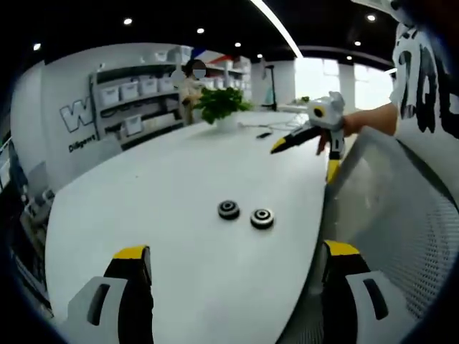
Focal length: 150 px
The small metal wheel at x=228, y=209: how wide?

about 4.0 centimetres

